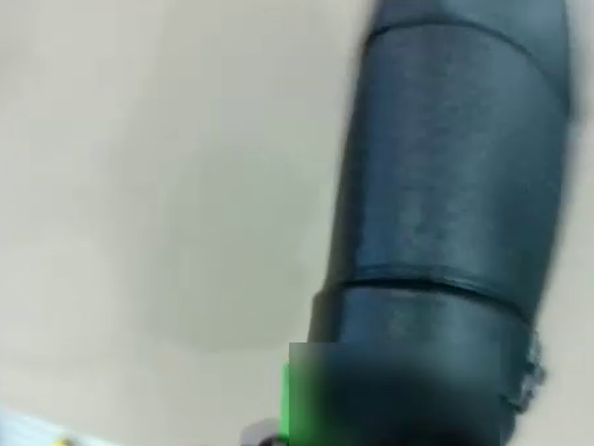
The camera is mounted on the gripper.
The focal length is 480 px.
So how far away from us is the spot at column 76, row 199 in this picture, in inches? Somewhere near 13.5 in.
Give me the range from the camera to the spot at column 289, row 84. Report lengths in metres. Somewhere near 0.291 m.
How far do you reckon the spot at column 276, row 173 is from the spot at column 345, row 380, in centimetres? Estimated: 21.1 cm.
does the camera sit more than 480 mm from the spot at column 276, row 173 no
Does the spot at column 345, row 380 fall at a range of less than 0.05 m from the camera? no
